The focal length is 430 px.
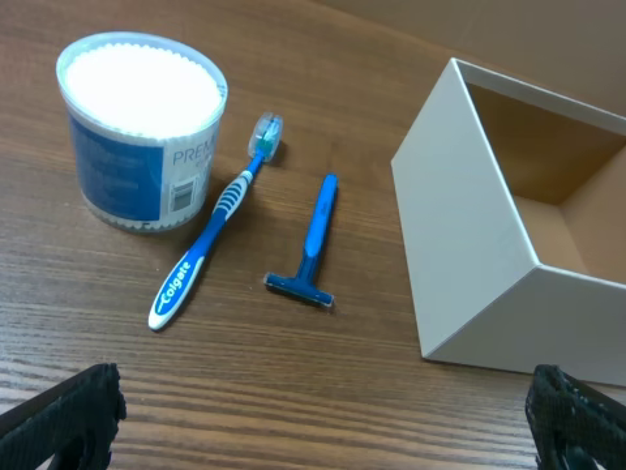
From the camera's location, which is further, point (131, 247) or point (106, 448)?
point (131, 247)

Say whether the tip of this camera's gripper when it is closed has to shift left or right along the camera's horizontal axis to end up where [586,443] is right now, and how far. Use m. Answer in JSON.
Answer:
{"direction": "right", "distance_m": 0.046}

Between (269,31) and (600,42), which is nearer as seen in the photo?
(269,31)

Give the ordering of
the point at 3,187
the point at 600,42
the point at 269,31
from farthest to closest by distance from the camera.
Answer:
the point at 600,42, the point at 269,31, the point at 3,187

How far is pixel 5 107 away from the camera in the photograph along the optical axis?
0.918 ft

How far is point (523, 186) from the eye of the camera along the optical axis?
38.6 centimetres

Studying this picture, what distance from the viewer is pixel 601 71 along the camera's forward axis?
0.609 meters

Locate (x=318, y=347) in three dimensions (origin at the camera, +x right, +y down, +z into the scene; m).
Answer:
(0.003, 0.064, 0.239)

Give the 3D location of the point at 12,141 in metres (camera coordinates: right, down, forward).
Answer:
(-0.185, -0.057, 0.264)

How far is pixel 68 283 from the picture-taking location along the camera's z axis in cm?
21.9

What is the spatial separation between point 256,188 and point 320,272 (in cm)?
7.8

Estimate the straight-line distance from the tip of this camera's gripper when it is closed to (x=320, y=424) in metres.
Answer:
0.133

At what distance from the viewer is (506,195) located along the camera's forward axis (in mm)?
206

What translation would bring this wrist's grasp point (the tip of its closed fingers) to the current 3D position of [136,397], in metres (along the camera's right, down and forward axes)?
(-0.083, 0.041, 0.101)

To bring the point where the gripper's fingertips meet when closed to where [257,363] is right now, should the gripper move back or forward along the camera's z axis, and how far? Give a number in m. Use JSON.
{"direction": "forward", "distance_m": 0.128}

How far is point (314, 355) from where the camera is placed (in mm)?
235

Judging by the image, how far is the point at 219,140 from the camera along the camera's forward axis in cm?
32.3

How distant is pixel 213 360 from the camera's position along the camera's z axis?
217 millimetres

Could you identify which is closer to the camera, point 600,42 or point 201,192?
point 201,192

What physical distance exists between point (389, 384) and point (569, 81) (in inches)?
23.97

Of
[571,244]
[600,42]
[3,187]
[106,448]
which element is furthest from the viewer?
[600,42]

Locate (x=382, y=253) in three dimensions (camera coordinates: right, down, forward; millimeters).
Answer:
(50, 13, 300)

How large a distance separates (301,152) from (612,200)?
265 mm

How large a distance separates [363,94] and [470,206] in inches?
9.33

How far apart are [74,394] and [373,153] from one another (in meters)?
0.324

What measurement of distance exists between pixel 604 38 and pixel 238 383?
26.38 inches

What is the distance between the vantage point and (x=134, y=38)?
0.228 metres
